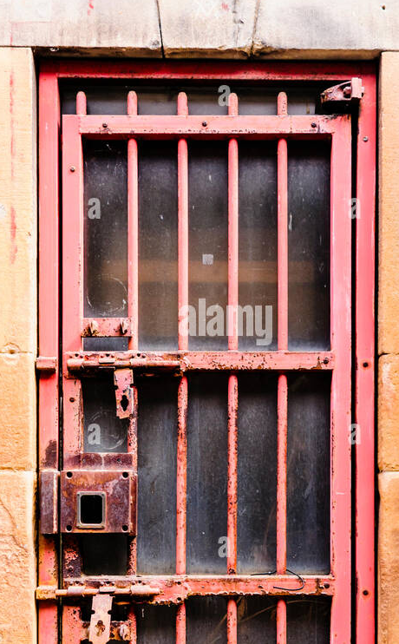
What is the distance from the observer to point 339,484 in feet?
8.29

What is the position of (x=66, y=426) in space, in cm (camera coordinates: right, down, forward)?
(-44, 35, 257)

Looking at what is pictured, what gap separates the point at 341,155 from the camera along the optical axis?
2616 millimetres

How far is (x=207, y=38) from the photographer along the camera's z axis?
255 cm

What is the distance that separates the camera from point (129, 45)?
2.56 m

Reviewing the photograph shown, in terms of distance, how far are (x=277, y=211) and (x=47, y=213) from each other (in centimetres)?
78

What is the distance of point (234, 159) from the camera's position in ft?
8.60

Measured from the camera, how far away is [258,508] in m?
2.58

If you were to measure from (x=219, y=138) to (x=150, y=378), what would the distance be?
85 cm

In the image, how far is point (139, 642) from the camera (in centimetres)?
254

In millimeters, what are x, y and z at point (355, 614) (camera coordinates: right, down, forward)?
(522, 979, 2511)

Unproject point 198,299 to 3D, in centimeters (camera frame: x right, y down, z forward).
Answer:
(0, -7, 262)

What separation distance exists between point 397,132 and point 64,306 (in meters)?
1.25

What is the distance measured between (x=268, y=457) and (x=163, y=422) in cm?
38

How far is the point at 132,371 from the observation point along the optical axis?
2557 mm

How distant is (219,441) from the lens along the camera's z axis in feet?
8.50

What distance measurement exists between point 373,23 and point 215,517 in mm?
1718

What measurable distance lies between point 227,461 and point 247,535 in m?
0.26
